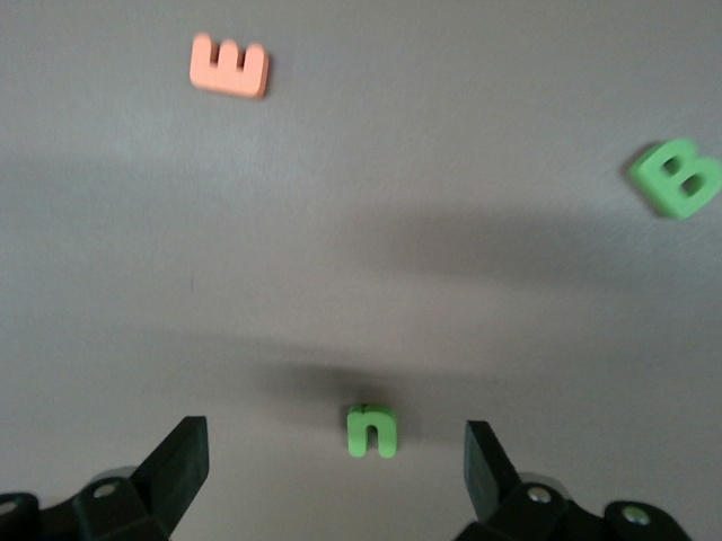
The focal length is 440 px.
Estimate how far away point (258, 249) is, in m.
0.211
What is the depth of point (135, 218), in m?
0.213
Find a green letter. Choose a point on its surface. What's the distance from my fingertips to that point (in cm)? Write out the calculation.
Where the fingertips would meet: pixel (337, 440), depth ~ 16.4 cm
Green letter: pixel (362, 417), depth ~ 21.4 cm
Forward = object depth - fingertip depth = 21.4 - 16.4 = 5.0 cm
Right of the fingertips ~ 0.9 cm
Down from the fingertips ~ 0.8 cm
Straight-line distance = sqrt(forward**2 + right**2 + down**2) = sqrt(5.0**2 + 0.9**2 + 0.8**2) = 5.1 cm
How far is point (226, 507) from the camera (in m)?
0.236
